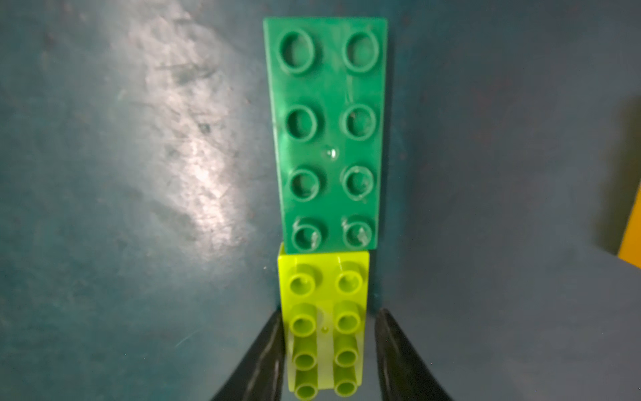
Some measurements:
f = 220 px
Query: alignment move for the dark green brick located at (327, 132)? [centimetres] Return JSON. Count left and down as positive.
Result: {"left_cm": -0.1, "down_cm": -7.4}
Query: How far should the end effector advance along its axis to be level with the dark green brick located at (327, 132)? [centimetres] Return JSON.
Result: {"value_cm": 0.5}
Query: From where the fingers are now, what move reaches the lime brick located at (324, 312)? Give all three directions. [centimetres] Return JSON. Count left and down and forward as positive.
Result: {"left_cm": -0.1, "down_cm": -1.2, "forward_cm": -0.3}
